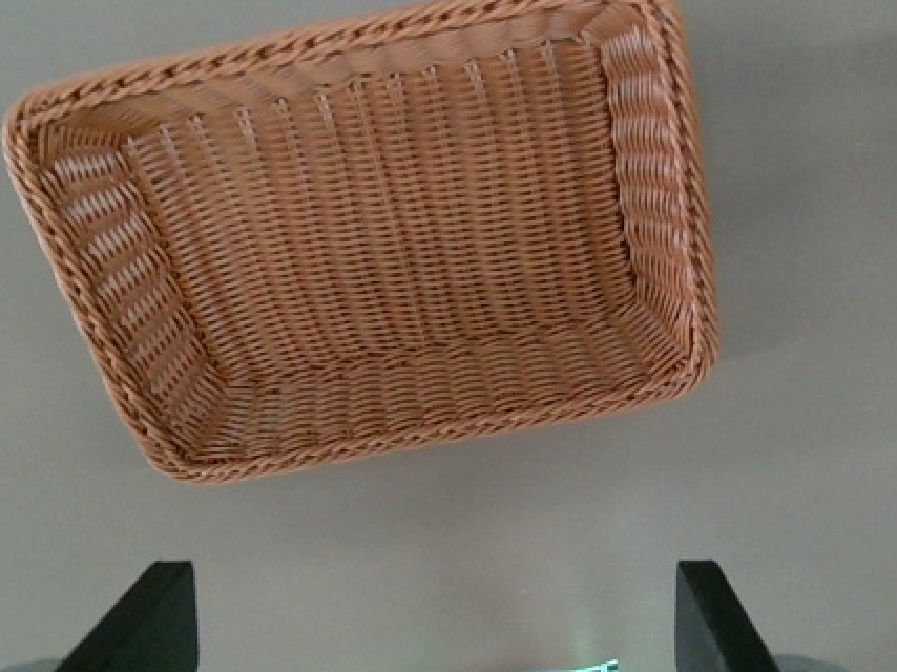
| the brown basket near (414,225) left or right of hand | left |
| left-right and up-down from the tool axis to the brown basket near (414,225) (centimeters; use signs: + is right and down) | [-3.5, -6.1] |
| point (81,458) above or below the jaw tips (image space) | above |
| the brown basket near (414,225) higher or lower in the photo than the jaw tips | higher |
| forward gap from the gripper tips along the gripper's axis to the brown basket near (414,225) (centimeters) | 32.9 |
